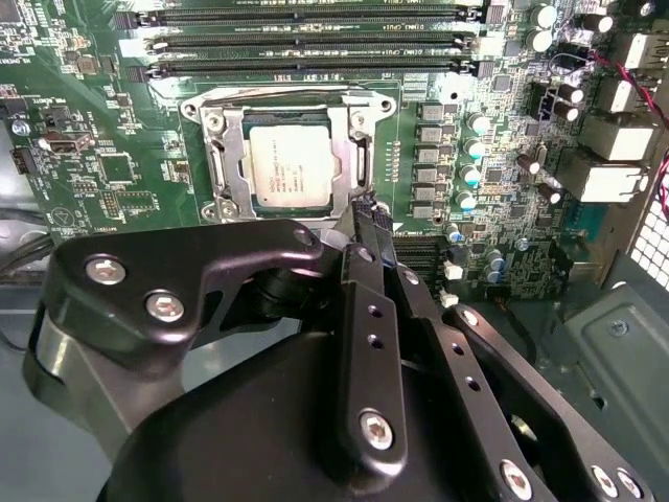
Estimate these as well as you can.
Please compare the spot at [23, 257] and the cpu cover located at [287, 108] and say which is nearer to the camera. the cpu cover located at [287, 108]
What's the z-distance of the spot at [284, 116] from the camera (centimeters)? 19.8 cm
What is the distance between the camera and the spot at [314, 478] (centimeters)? 6.2 cm
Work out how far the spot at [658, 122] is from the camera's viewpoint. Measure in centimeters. 17.5 cm
